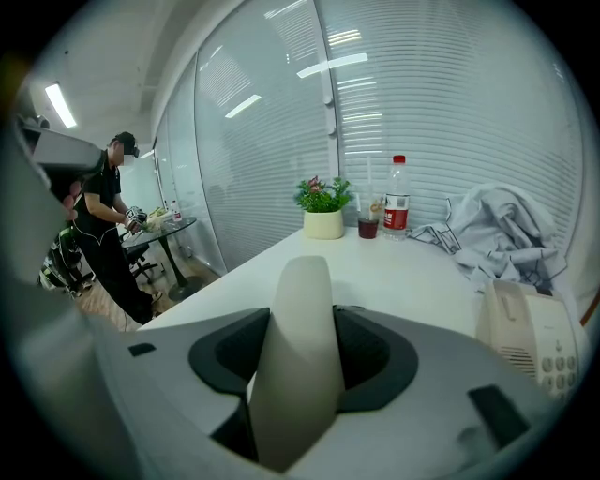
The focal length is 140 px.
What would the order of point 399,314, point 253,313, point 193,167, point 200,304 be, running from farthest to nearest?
point 193,167, point 200,304, point 399,314, point 253,313

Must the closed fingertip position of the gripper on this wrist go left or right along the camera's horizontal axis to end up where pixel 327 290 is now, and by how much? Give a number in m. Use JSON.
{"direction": "right", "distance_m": 0.030}

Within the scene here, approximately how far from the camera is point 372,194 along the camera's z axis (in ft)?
1.104

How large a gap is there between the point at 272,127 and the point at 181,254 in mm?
2964

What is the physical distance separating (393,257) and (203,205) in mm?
1399

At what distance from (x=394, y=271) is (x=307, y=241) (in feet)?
0.765

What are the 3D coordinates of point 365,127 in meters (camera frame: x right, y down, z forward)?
(0.201, -0.341, 0.351)

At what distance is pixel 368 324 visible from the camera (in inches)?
2.69

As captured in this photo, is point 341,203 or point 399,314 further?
point 341,203

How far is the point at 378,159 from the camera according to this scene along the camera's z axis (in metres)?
0.372

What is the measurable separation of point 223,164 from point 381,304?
1.007 metres

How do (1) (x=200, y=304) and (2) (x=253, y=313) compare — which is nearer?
(2) (x=253, y=313)

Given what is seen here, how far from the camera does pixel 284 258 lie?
0.322 m

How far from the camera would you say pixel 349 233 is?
42.4cm

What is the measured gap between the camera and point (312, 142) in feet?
1.488

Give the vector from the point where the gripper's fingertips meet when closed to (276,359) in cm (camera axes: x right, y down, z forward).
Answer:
(-1.0, 3.1, -2.8)

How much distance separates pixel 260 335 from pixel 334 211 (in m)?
0.362

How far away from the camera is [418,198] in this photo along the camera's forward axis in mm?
347

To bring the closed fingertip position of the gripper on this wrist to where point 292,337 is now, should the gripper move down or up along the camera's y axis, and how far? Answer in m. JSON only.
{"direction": "down", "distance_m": 0.018}

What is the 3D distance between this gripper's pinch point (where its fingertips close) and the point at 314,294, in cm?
2.0

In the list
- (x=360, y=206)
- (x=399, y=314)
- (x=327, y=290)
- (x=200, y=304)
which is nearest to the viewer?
(x=327, y=290)

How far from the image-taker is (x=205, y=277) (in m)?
1.631

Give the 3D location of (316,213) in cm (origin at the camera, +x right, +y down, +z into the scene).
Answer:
(4.4, -6.8, 39.0)

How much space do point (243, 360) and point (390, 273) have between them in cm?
26.3

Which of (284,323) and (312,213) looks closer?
(284,323)

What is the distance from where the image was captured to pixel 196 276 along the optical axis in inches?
60.76

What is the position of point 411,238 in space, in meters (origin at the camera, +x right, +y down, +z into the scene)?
(0.321, 0.003, 0.350)
